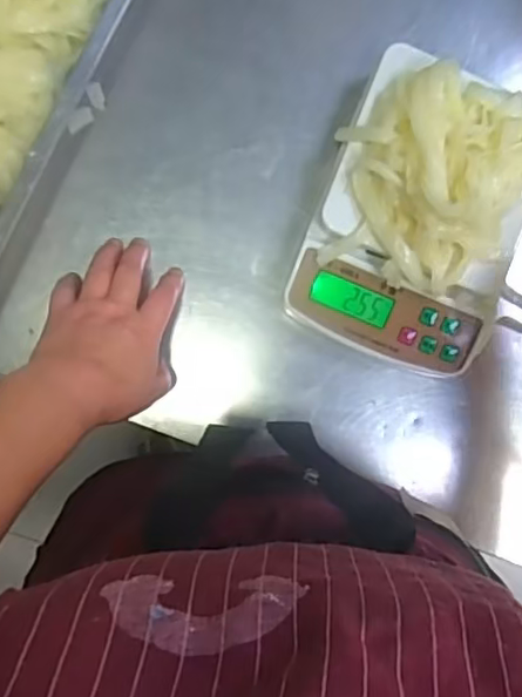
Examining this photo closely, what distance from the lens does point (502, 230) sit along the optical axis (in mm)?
524

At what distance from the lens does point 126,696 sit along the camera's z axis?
0.199 meters

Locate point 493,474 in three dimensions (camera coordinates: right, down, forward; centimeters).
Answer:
(20.3, 11.0, 59.4)

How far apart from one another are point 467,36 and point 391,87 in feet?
0.373

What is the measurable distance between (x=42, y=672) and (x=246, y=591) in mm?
68

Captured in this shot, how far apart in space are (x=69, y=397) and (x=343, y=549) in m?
0.227

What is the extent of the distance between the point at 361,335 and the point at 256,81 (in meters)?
0.216

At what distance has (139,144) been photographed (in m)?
0.573

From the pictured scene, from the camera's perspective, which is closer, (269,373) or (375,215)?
(375,215)

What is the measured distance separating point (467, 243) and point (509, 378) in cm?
14.0

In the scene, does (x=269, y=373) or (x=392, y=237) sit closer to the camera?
(x=392, y=237)

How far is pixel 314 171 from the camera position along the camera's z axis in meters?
0.567

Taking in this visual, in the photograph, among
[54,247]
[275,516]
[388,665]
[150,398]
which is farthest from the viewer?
[54,247]

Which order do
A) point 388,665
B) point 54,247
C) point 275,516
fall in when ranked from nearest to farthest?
1. point 388,665
2. point 275,516
3. point 54,247

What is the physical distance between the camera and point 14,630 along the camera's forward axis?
0.698 feet

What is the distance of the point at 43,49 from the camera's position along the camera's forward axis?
543mm

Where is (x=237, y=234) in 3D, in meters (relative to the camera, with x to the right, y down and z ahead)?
(-0.018, -0.089, 0.572)

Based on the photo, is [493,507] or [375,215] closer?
[375,215]

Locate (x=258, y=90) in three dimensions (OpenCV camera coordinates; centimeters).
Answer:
(0.0, -20.1, 57.6)

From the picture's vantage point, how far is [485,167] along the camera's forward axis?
1.600ft

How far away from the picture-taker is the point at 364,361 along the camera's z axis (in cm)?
56.3

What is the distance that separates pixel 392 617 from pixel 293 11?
19.89 inches

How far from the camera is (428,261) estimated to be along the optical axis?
51.7cm
